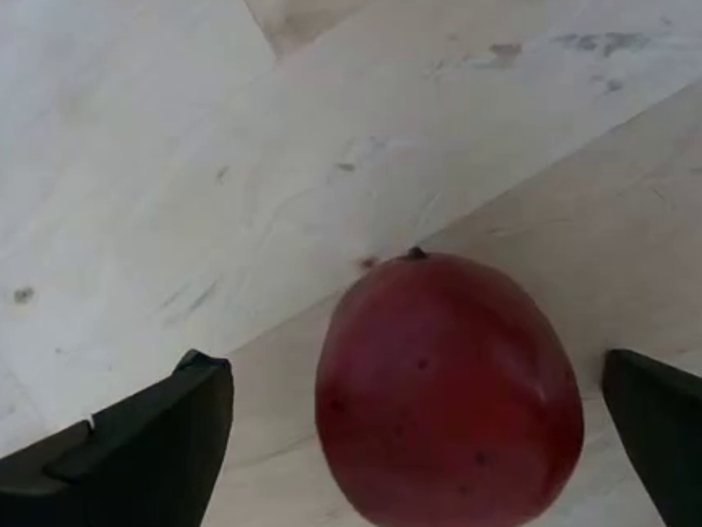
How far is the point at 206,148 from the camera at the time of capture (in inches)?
4.36

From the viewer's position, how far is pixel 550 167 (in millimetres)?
99

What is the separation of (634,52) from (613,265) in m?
0.039

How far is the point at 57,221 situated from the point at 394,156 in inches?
3.03

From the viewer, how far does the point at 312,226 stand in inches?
4.30

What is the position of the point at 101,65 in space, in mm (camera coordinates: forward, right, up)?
(112, -52, 41)

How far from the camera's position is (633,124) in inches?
3.76

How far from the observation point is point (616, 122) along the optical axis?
0.096 meters

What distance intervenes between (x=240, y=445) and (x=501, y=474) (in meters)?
0.070

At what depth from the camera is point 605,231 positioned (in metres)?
0.099

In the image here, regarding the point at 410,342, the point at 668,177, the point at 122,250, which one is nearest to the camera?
the point at 410,342

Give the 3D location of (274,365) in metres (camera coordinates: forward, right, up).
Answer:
(0.116, -0.017, -0.023)

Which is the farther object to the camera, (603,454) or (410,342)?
(603,454)

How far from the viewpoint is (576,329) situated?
103 mm

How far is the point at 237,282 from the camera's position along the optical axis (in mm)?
114

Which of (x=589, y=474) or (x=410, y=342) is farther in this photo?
(x=589, y=474)

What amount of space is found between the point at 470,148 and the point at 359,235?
2.8 cm
